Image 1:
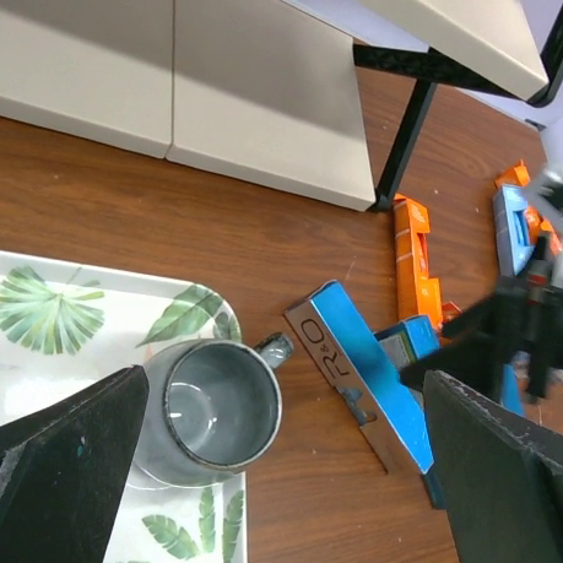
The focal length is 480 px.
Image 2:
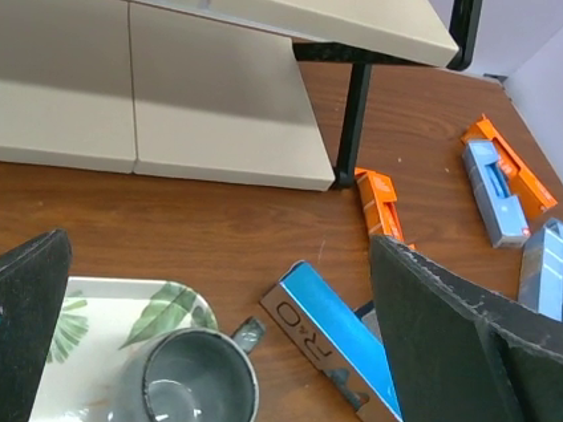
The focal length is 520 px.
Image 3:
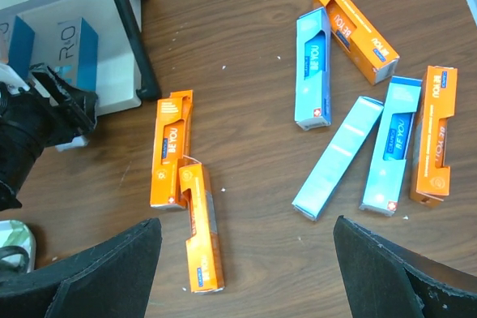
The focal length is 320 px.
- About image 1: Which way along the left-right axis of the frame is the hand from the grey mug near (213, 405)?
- right
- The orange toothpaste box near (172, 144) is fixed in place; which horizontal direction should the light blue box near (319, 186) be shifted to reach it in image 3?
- left
